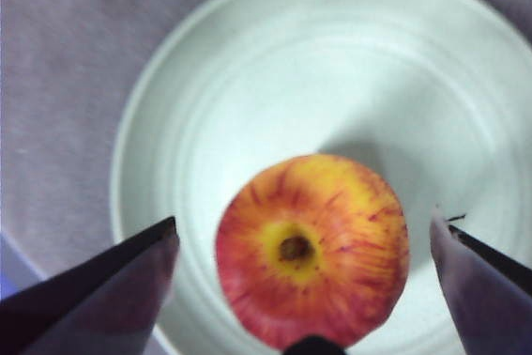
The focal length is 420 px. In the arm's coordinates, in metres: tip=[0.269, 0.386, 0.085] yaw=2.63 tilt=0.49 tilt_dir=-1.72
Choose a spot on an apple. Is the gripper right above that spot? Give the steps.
Apple: at (311, 246)
Spot straight below the gripper: (308, 227)
Error right in the picture: about 0.001 m
Error up in the picture: about -0.006 m
Picture right, in the arm's axes = (cos(yaw), sin(yaw)) = (cos(2.63), sin(2.63)) = (-0.872, 0.490)
Picture up, in the arm's axes = (-sin(yaw), cos(yaw)) = (-0.490, -0.872)
Move = error right * picture right + error up * picture up = 0.001 * (-0.872, 0.490) + (-0.006) * (-0.490, -0.872) = (0.002, 0.006) m
New position = tip + move = (0.269, 0.386) + (0.002, 0.006) = (0.271, 0.392) m
Length of the move = sqrt(0.002^2 + 0.006^2) = 0.006 m
Lined up (within 0.02 m)? 0.006 < 0.02, so yes
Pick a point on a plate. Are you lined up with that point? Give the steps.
Plate: at (370, 61)
Spot straight below the gripper: (308, 227)
Error right in the picture: about 0.018 m
Error up in the picture: about 0.071 m
Picture right, in the arm's axes = (cos(yaw), sin(yaw)) = (cos(2.63), sin(2.63)) = (-0.872, 0.490)
Picture up, in the arm's axes = (-sin(yaw), cos(yaw)) = (-0.490, -0.872)
Move = error right * picture right + error up * picture up = 0.018 * (-0.872, 0.490) + 0.071 * (-0.490, -0.872) = (-0.050, -0.053) m
New position = tip + move = (0.269, 0.386) + (-0.050, -0.053) = (0.219, 0.333) m
Length of the move = sqrt((-0.050)^2 + (-0.053)^2) = 0.073 m
Lined up (within 0.02 m)? 0.073 >= 0.02, so no
